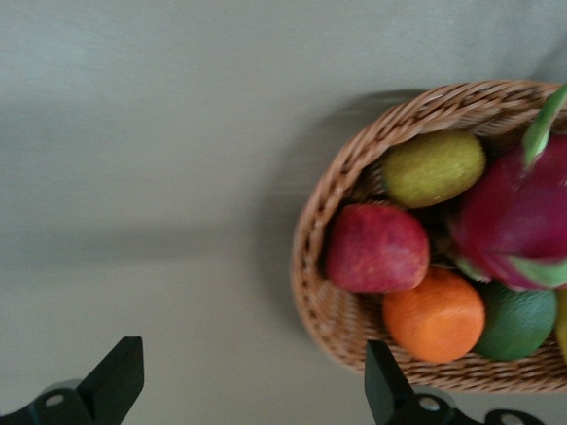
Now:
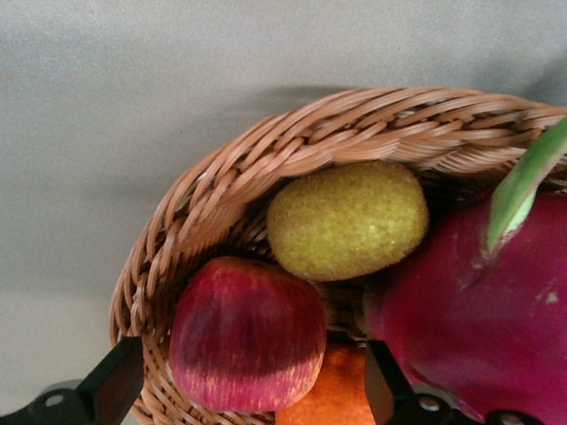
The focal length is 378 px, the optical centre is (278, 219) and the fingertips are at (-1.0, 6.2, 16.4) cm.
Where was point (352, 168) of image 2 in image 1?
[434, 134]
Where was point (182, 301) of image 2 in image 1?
[335, 232]
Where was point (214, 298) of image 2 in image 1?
[362, 221]
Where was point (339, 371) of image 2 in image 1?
[434, 277]
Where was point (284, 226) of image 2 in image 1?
[401, 171]
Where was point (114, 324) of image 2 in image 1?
[302, 250]
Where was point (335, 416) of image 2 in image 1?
[437, 299]
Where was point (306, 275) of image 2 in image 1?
[417, 201]
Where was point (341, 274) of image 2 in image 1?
[439, 197]
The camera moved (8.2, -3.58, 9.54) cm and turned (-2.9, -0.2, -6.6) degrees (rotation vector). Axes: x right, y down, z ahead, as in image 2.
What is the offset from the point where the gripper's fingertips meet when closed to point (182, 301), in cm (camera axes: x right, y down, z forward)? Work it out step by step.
In image 1: (335, 232)
Lens distortion: small
With the camera's turn undone = (335, 232) rotated by (2.9, 0.2, 6.6) degrees = (336, 219)
Parallax in x = 336 - 182 = 154 px
Pixels from centre = 336 - 278 = 58 px
Depth = (focal length × move right - pixels from centre × move ahead) / parallax = (378 × 8.2 - 58 × 9.54) / 154 = (3099.6 - 553.32) / 154 = 2546.28 / 154 = 16.5 cm
Right of the camera = (x - centre x) × depth / focal length = (182 - 278) × 16.5 / 378 = -4.2 cm
Down from the camera = (y - centre y) × depth / focal length = (301 - 219) × 16.5 / 378 = 3.6 cm
From the fingertips = (right, down, depth) - fingertips = (-4.2, 3.6, 16.5) - (-1.0, 6.2, 16.4) = (-3.2, -2.6, 0.1) cm
Between the fingers? no
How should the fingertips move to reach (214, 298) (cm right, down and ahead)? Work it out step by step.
In image 1: (362, 221)
Lens distortion: small
With the camera's turn undone = (362, 221) rotated by (2.9, 0.2, 6.6) degrees = (364, 212)
Parallax in x = 364 - 214 = 150 px
Pixels from centre = 364 - 278 = 86 px
Depth = (focal length × move right - pixels from centre × move ahead) / parallax = (378 × 8.2 - 86 × 9.54) / 150 = (3099.6 - 820.44) / 150 = 2279.16 / 150 = 15.2 cm
Right of the camera = (x - centre x) × depth / focal length = (214 - 278) × 15.2 / 378 = -2.6 cm
Down from the camera = (y - centre y) × depth / focal length = (298 - 219) × 15.2 / 378 = 3.2 cm
From the fingertips = (right, down, depth) - fingertips = (-2.6, 3.2, 15.2) - (-1.0, 6.2, 16.4) = (-1.6, -3.0, -1.2) cm
Between the fingers? no
